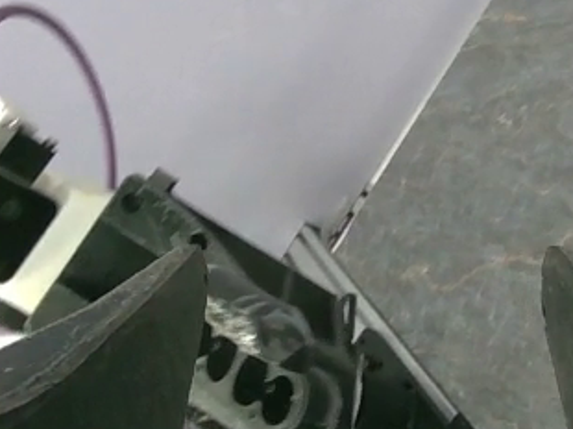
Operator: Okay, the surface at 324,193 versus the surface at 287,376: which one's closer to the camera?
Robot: surface at 287,376
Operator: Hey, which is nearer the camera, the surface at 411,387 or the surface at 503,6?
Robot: surface at 411,387
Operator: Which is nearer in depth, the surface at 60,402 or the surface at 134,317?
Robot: surface at 60,402
